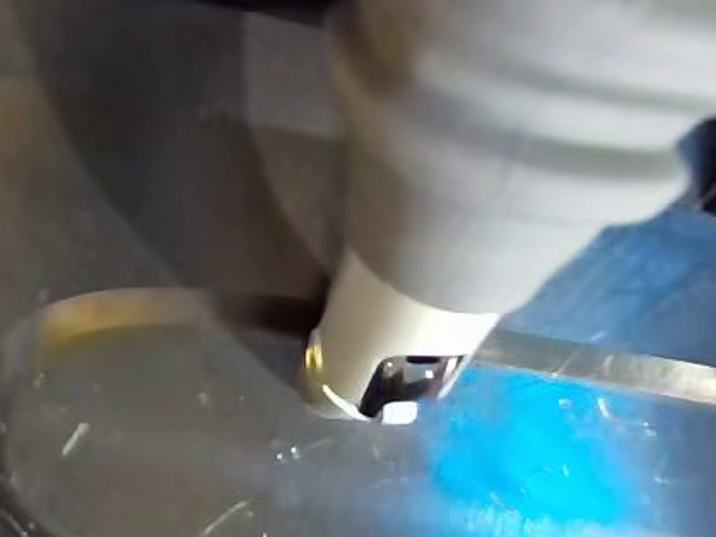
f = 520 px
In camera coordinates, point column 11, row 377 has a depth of 5.2 inches.
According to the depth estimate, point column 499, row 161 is 3.2 inches from the camera.
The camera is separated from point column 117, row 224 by 5.1 inches.
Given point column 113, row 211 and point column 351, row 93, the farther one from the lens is point column 113, row 211.
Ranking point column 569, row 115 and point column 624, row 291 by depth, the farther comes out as point column 624, row 291.
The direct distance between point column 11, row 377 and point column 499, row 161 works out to 5.0 inches.
